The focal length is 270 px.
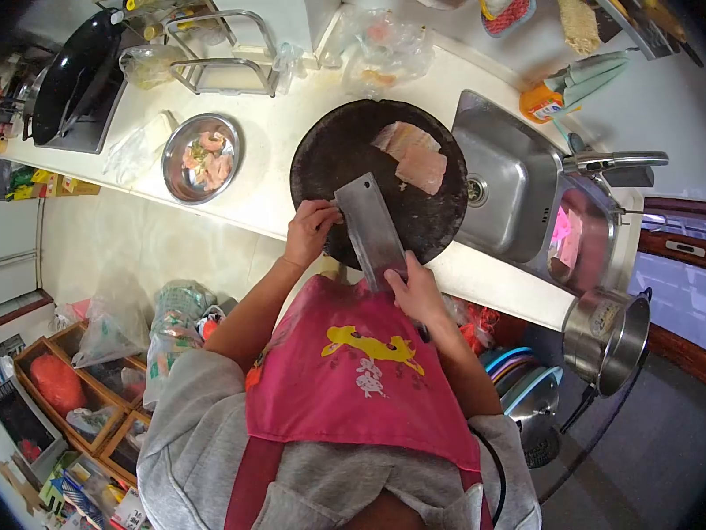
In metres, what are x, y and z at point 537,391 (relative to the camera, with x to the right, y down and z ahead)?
(0.721, 0.488, 0.793)

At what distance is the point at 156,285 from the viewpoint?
1.371 metres

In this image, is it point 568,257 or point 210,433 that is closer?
point 210,433

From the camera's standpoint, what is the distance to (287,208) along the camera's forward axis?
56.9 centimetres

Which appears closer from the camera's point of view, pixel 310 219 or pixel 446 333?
pixel 446 333

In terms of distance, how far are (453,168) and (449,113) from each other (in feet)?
0.473

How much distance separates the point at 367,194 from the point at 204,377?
0.380 metres

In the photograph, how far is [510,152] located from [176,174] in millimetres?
1005

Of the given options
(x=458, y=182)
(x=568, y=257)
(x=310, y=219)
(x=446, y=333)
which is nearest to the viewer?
(x=446, y=333)

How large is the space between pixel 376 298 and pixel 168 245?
1.428 m

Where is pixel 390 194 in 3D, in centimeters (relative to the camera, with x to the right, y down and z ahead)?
(7.5, -14.0, 52.8)

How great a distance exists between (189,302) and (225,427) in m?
1.278

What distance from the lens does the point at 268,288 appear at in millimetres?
430

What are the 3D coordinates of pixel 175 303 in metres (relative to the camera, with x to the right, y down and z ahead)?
(-0.915, 0.196, 1.171)

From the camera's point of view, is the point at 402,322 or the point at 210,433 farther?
the point at 402,322

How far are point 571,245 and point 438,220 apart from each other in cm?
68.4

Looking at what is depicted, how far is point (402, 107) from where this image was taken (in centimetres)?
50.0

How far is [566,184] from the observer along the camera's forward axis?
0.619 metres

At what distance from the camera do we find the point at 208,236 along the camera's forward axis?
142.7cm

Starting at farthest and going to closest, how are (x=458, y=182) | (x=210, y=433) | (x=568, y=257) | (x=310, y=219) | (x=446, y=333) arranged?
1. (x=568, y=257)
2. (x=458, y=182)
3. (x=310, y=219)
4. (x=446, y=333)
5. (x=210, y=433)

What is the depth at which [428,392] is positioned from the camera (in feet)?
1.028

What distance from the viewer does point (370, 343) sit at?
397 millimetres

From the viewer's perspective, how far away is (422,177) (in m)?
0.504
